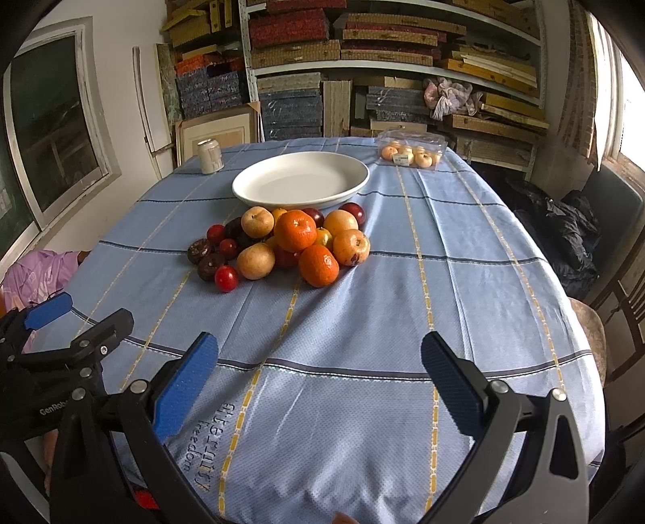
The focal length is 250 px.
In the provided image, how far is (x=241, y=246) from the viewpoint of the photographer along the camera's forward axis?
328 mm

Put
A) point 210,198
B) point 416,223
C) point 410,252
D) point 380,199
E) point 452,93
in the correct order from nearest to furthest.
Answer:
point 410,252, point 416,223, point 380,199, point 210,198, point 452,93

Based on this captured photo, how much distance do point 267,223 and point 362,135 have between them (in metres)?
1.328

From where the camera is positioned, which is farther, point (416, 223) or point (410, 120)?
point (410, 120)

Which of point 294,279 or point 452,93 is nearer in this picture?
point 294,279

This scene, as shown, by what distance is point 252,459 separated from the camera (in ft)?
0.475

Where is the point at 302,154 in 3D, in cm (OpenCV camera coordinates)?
(-3.7, -25.6, 53.5)

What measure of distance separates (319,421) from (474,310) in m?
0.203

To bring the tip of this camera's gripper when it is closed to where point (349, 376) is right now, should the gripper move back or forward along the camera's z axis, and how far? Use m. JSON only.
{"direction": "forward", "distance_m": 0.072}

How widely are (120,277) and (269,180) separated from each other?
1.163 feet

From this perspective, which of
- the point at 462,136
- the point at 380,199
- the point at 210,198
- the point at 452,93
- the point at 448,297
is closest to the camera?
the point at 448,297

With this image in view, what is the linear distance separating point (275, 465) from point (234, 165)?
672 mm

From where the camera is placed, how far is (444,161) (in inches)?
22.64

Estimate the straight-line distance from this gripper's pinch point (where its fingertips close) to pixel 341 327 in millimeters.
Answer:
115

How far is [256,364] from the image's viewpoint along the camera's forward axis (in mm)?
211

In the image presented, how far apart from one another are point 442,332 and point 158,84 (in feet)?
6.482

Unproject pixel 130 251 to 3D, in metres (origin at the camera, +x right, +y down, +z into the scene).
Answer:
(-0.350, -0.025, 0.363)

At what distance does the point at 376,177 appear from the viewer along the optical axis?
19.50 inches

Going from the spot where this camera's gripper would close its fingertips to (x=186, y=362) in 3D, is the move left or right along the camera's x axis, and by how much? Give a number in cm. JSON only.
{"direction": "left", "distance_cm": 5.2}

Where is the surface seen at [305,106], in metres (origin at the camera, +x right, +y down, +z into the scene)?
(-0.080, -0.977, 1.300)

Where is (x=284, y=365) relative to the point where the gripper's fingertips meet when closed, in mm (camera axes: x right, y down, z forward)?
(-31, 52, 76)

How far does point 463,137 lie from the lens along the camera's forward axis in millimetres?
1136

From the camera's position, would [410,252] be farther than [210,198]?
No

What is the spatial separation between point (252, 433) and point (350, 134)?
1574mm

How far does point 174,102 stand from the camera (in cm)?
129.0

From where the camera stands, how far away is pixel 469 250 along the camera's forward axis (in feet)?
1.013

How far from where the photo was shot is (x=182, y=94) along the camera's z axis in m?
1.288
